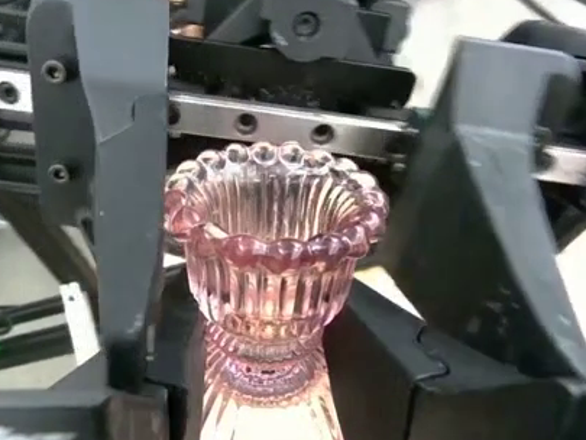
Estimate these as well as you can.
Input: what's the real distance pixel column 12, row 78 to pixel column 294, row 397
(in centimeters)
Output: around 10.2 centimetres
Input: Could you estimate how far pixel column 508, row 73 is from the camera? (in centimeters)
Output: around 10.4 centimetres
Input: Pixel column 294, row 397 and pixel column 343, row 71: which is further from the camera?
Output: pixel column 343, row 71
